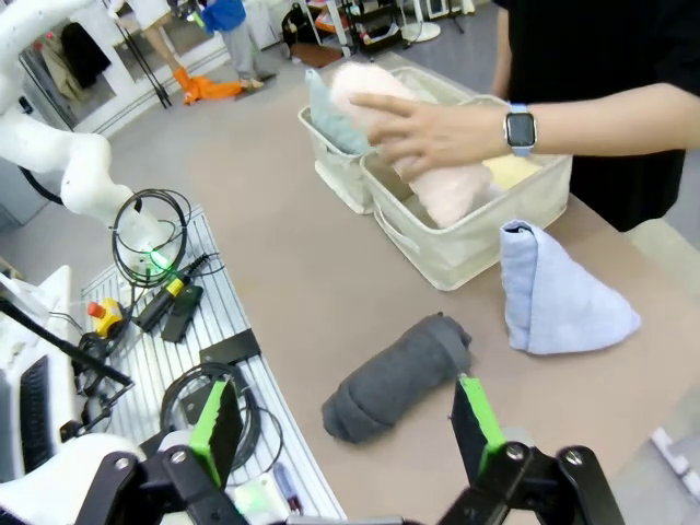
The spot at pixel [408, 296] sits 23.7 inches from the camera.
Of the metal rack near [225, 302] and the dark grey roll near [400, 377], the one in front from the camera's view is the dark grey roll.
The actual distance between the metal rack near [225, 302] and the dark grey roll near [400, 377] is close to 21.8 inches.
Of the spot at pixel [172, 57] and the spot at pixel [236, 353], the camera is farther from the spot at pixel [172, 57].
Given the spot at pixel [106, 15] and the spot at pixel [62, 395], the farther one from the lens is the spot at pixel [106, 15].
